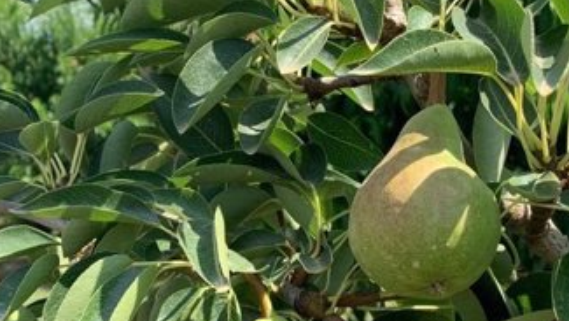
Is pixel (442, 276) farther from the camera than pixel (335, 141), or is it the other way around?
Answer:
pixel (335, 141)
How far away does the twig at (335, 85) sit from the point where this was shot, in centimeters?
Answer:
72.0 cm
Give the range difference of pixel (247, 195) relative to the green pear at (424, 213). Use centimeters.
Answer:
12.3 cm
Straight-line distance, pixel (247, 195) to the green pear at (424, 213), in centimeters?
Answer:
14.9 cm
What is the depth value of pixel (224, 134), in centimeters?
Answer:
80.5 cm
